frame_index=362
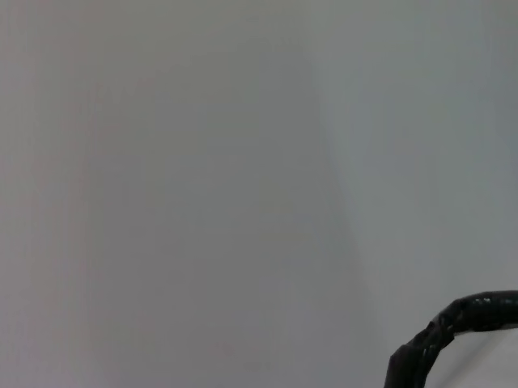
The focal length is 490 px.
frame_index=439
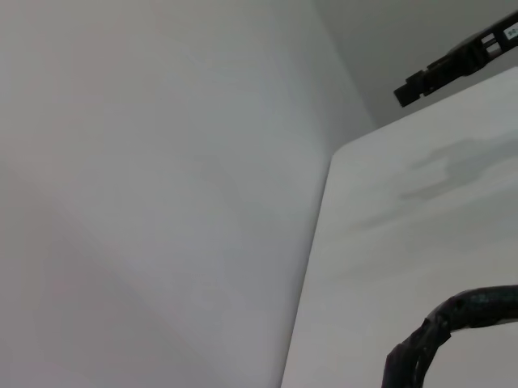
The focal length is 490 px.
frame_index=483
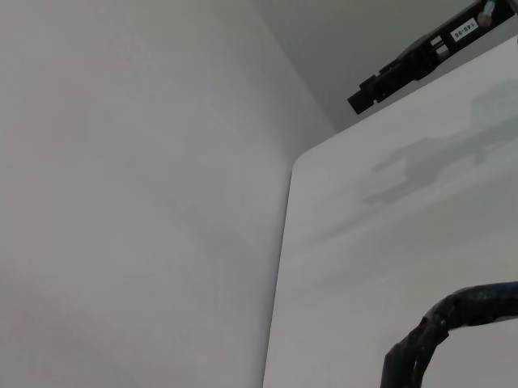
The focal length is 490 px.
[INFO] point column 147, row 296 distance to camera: 0.422 m
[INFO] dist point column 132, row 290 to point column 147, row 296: 0.018 m
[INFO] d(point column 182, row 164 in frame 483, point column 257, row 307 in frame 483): 0.185 m
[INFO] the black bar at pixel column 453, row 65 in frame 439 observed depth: 0.468 m
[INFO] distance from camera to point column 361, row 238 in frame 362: 0.518 m
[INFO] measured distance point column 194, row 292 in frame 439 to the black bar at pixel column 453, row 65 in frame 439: 0.321 m
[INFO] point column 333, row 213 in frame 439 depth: 0.685 m
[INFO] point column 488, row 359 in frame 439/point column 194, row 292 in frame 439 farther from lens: point column 194, row 292 in frame 439
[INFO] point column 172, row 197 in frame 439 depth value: 0.458 m
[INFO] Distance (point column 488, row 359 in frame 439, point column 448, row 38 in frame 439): 0.666 m
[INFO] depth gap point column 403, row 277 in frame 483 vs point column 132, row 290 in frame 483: 0.069 m
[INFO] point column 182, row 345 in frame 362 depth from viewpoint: 0.355 m
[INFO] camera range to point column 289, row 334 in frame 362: 0.429 m
